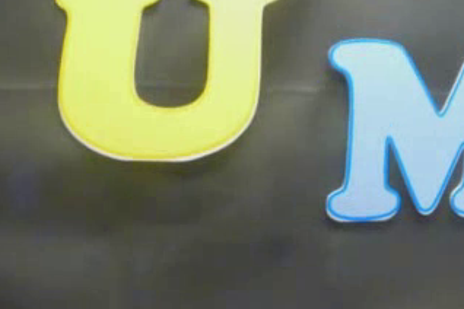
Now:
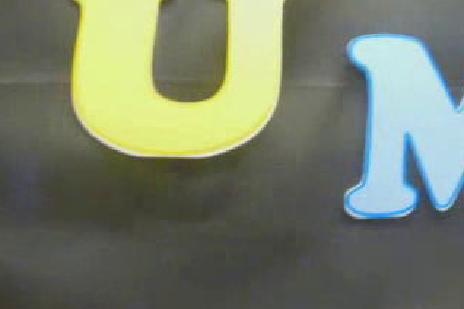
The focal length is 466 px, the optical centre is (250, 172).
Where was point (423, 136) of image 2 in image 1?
[406, 140]
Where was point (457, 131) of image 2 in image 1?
[440, 135]
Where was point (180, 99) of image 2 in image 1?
[161, 104]
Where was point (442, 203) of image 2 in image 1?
[425, 207]
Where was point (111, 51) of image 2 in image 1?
[95, 58]
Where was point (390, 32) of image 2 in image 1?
[371, 37]
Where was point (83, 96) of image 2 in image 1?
[68, 102]
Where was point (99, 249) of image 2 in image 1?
[85, 252]
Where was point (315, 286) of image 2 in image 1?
[298, 289]
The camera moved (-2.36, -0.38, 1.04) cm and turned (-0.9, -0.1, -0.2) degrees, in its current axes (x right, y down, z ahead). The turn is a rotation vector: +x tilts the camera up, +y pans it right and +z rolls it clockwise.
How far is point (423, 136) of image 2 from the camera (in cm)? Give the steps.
Same point in image 1: (406, 140)
Lens distortion: too large to triangulate
Depth ≈ 65.9 cm
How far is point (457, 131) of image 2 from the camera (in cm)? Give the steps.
Same point in image 1: (440, 135)
Lens distortion: too large to triangulate
Depth ≈ 66.3 cm
